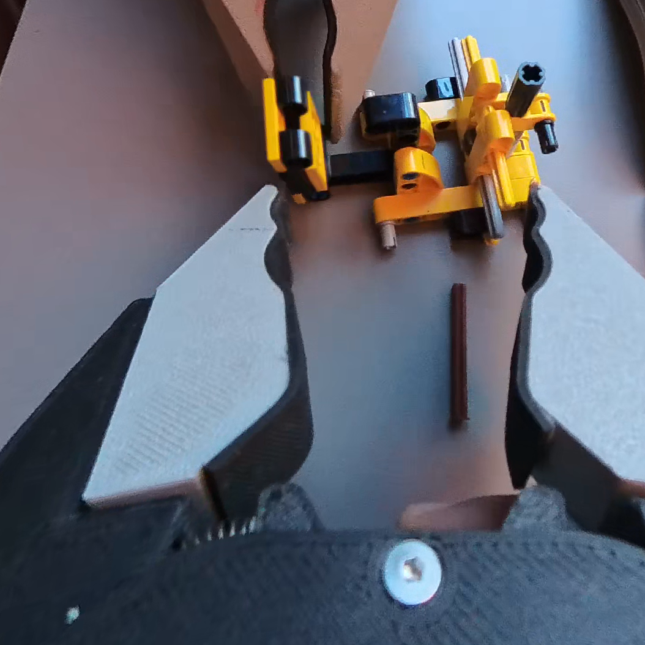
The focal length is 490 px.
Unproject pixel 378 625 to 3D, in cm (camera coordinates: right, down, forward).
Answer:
(0.6, 2.7, 5.2)

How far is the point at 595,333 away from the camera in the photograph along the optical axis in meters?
0.08

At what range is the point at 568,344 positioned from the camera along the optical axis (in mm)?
78

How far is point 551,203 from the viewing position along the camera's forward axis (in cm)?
10.9

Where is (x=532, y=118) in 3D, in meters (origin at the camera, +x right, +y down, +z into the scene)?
(0.059, -0.057, 0.121)

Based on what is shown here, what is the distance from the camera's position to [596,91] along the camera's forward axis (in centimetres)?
15.1

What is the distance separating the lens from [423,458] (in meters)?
0.15

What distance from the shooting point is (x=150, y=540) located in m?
0.07

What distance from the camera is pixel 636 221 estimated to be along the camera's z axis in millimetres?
144

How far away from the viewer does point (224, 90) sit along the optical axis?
17.1cm

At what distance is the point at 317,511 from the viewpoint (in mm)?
153
